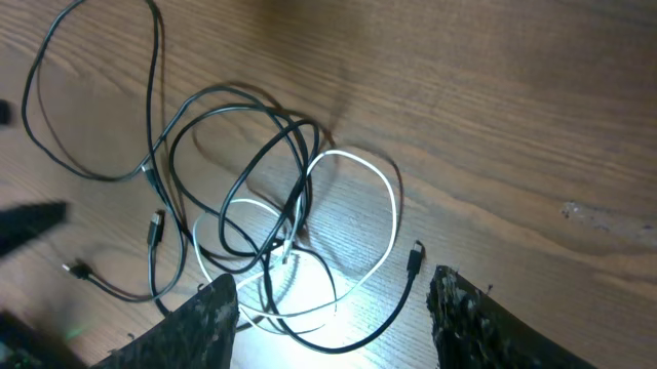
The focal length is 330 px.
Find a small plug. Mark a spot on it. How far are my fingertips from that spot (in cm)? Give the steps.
Where the fingertips would meet: at (324, 305), depth: about 9.5 cm
Small plug: at (416, 256), depth: about 30.9 cm
Forward = object depth - fingertip depth = 30.9 - 9.5 = 21.4 cm
Right of the fingertips: about 8.4 cm
Down from the fingertips: about 3.4 cm
Straight-line distance = sqrt(forward^2 + right^2 + down^2) = sqrt(21.4^2 + 8.4^2 + 3.4^2) = 23.2 cm
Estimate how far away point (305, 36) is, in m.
0.326
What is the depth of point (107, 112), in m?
0.408
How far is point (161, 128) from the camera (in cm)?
38.6
